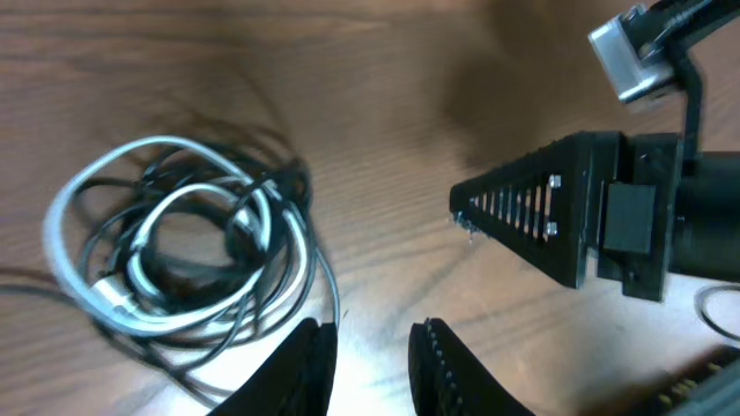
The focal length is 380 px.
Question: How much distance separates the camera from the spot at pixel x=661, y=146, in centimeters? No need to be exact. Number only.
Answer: 14

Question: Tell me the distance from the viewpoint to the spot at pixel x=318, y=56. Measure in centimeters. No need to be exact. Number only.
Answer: 27

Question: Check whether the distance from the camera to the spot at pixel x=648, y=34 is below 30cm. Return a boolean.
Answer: true

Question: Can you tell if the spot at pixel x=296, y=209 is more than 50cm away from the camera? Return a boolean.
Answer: false

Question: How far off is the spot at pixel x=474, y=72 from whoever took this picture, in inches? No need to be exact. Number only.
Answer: 12

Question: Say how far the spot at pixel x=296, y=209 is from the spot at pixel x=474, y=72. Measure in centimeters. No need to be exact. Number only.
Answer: 18

